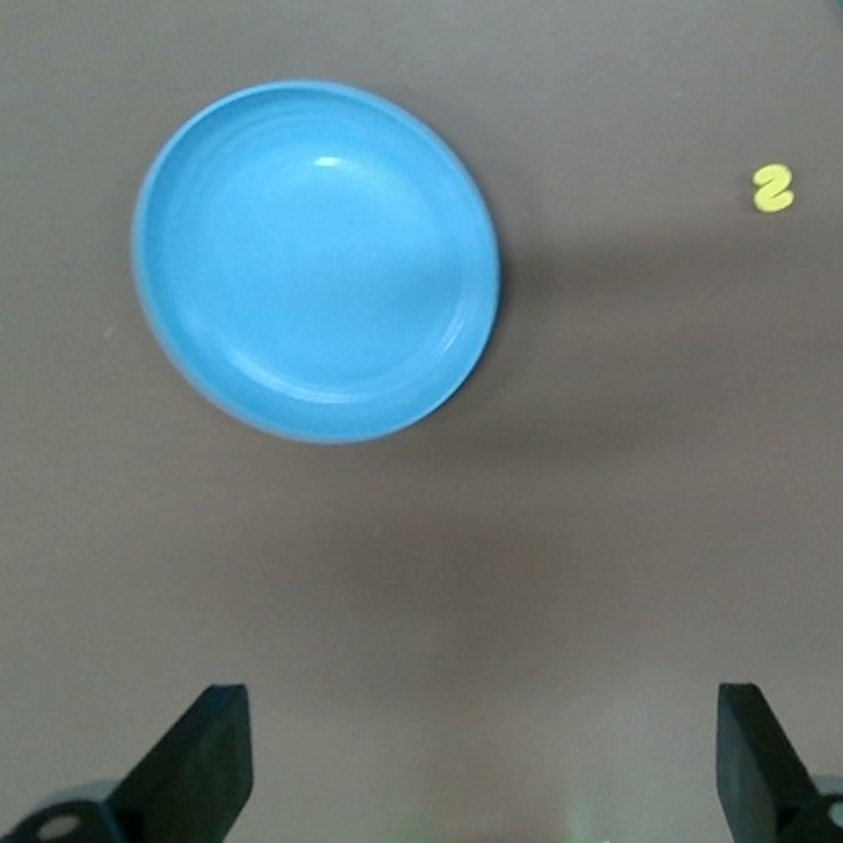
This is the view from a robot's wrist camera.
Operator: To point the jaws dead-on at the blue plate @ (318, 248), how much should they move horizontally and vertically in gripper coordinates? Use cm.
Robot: left by 11.2 cm, up by 12.3 cm
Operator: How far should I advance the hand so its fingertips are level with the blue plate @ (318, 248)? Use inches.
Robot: 11.5 in
